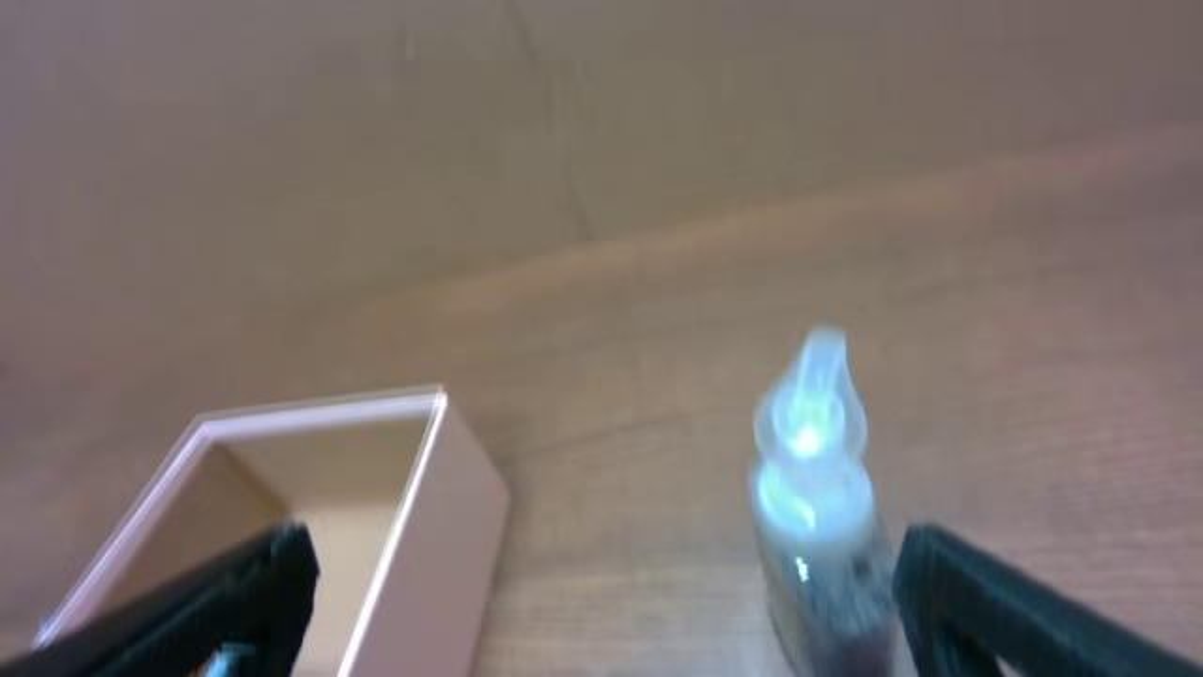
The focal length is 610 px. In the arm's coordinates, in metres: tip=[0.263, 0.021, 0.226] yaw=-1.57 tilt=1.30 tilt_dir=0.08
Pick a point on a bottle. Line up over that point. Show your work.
Bottle: at (824, 544)
Going straight down, the gripper lands: below the picture
Gap right in the picture: about 0.049 m
Gap up in the picture: about 0.067 m
Picture right, in the arm's axes = (cos(yaw), sin(yaw)) = (cos(-1.57), sin(-1.57)) = (0.001, -1.000)
Picture up, in the arm's axes = (-sin(yaw), cos(yaw)) = (1.000, 0.001)
Move = gap right * picture right + gap up * picture up = 0.049 * (0.001, -1.000) + 0.067 * (1.000, 0.001) = (0.067, -0.049) m
Target = tip + move = (0.263, 0.021) + (0.067, -0.049) = (0.330, -0.028) m
Distance to move = sqrt(0.067^2 + (-0.049)^2) = 0.083 m
Lined up to begin with (within 0.02 m)? 0.083 >= 0.02, so no
